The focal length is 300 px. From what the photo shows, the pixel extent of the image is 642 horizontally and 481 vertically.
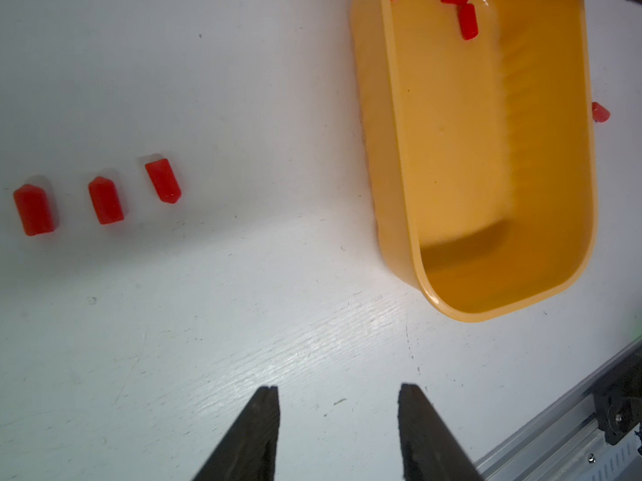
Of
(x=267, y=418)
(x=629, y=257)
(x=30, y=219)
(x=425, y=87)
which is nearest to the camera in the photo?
(x=267, y=418)

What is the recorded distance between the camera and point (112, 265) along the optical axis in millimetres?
180

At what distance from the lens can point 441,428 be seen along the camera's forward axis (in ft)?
0.241

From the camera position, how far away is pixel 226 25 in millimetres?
188

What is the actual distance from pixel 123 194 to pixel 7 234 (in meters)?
0.055

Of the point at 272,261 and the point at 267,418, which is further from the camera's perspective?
the point at 272,261

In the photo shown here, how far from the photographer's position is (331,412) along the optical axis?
0.740ft

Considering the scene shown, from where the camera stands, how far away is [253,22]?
192 mm

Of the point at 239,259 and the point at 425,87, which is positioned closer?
the point at 239,259

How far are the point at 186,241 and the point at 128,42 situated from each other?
0.110m

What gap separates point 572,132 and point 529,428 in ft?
0.866

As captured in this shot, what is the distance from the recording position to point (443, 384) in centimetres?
25.5

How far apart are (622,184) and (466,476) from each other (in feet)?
1.358

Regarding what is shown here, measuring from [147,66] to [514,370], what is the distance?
0.369 m

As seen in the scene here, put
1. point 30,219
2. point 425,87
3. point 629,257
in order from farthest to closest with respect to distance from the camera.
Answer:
point 629,257 > point 425,87 > point 30,219

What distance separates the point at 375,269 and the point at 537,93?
0.186 m

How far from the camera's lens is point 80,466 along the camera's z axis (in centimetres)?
18.3

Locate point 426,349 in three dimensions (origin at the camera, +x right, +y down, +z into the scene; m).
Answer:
(0.089, 0.084, 0.247)

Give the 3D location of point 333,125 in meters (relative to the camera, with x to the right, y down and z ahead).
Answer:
(0.010, -0.077, 0.211)

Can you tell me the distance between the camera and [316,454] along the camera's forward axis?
22.4 cm

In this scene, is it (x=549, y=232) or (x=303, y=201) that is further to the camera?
(x=549, y=232)

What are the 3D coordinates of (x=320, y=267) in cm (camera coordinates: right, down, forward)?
(0.0, 1.7, 21.5)

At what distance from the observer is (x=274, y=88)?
0.651ft
